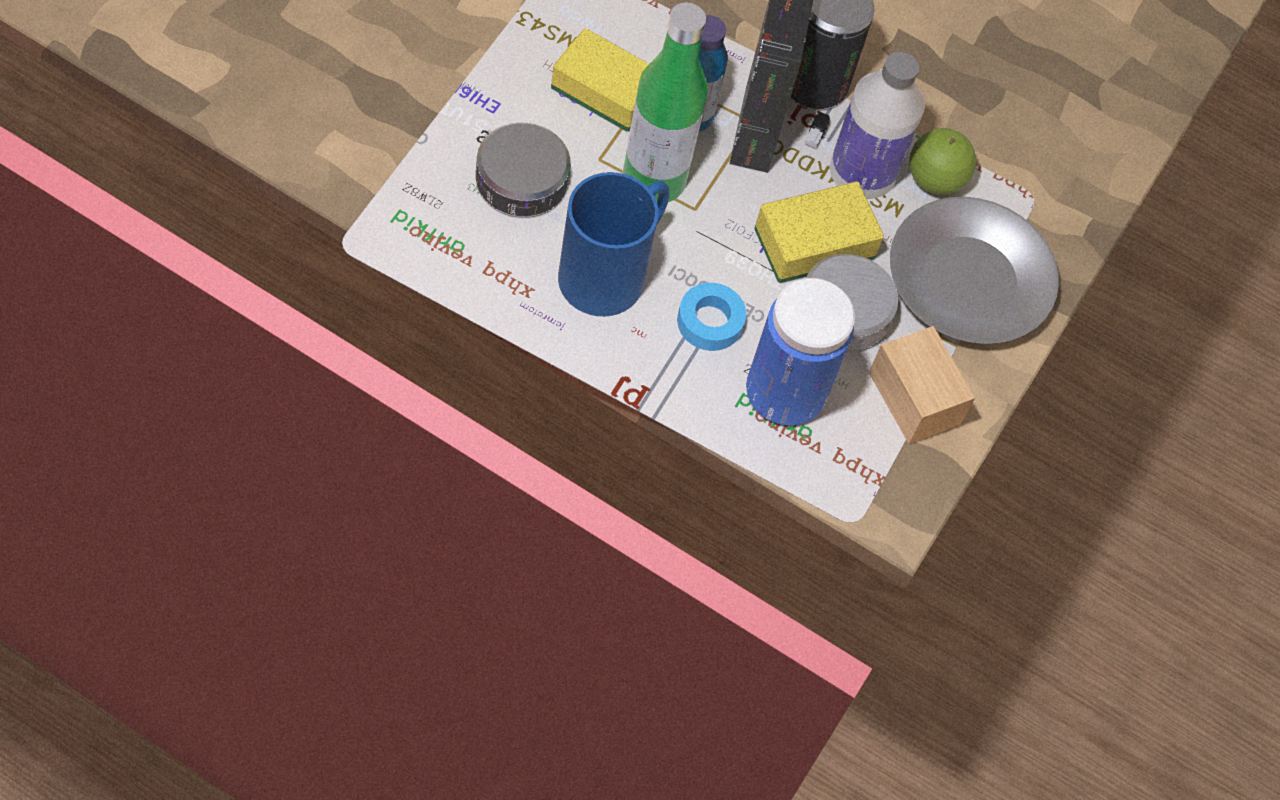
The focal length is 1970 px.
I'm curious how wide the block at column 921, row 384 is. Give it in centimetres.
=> 7 centimetres
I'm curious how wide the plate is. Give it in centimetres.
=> 16 centimetres
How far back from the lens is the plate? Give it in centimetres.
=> 180 centimetres
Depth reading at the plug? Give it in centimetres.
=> 185 centimetres
